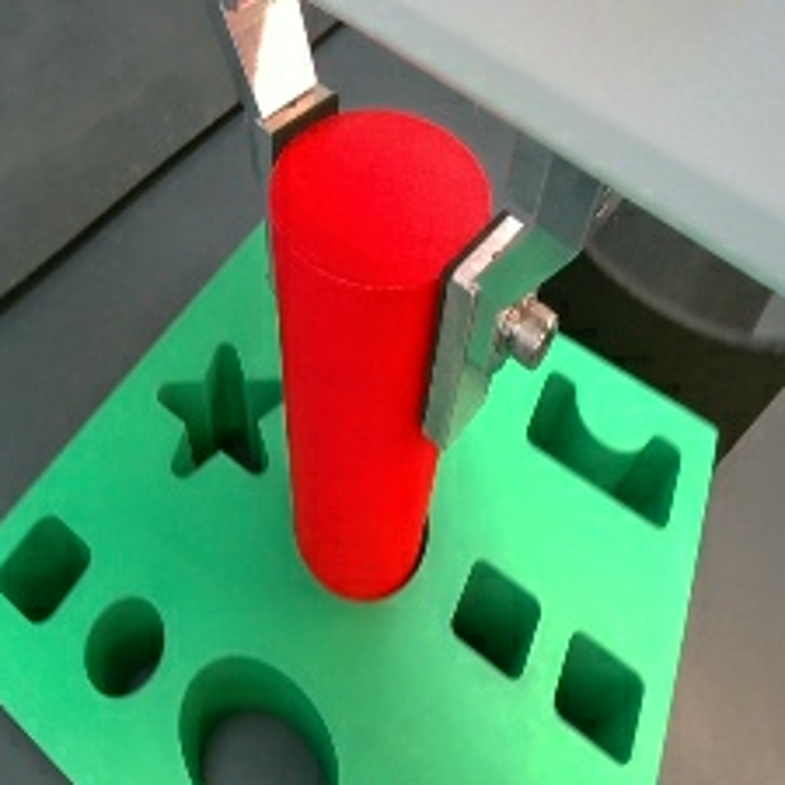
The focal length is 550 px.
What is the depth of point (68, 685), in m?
0.179
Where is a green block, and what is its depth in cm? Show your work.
Position in the image: (504, 709)
Opposite edges: (28, 495), (669, 713)
Size in the image = √((669 - 28)² + (713 - 495)²) = 677 px
True size ≈ 24.0 cm
Depth = focal length · true size / size in the image = 550 · 24.0 / 677 = 19.5 cm
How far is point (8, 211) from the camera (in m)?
0.321
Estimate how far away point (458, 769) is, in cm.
17.4
